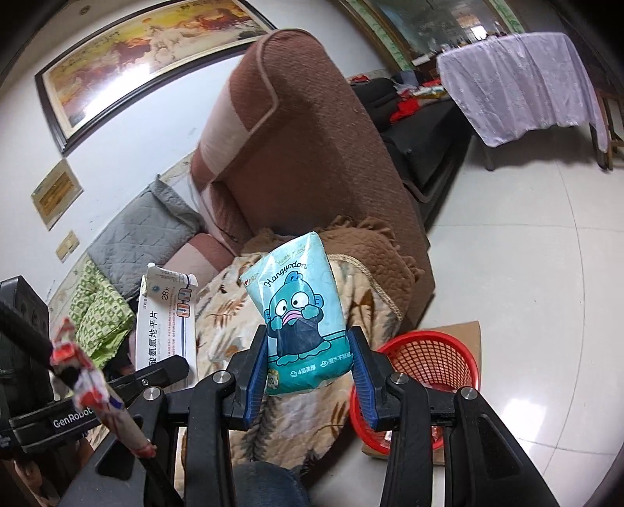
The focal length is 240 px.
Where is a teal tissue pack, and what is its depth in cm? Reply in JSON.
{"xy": [302, 312], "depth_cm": 10.8}
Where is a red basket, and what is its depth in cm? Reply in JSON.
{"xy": [425, 374], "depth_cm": 41.7}
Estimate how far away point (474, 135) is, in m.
1.546
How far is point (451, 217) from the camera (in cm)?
101.5
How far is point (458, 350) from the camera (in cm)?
29.9
